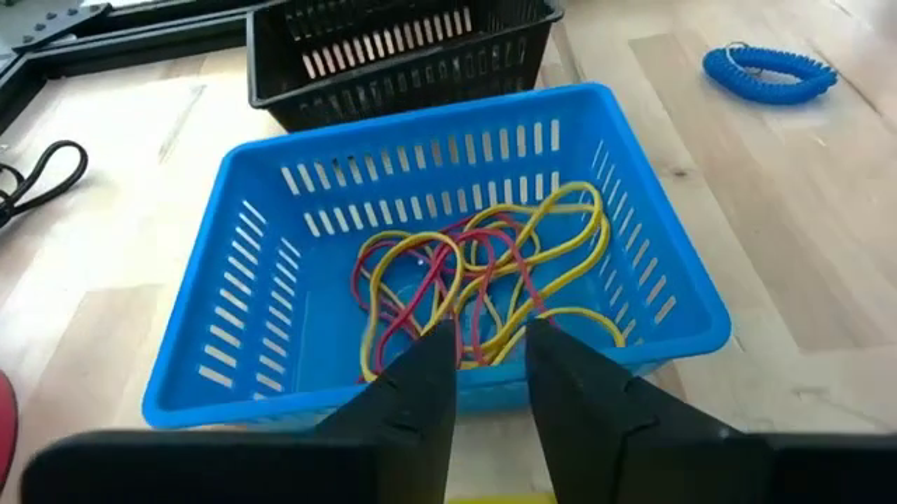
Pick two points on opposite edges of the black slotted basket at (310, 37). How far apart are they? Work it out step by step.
True size ≈ 14.9 cm
Opposite edges: (250, 65), (538, 65)
Size in the image = 538 − 250 = 288 px
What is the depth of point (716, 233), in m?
0.193
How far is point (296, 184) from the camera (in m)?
0.194
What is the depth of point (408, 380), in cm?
7.3
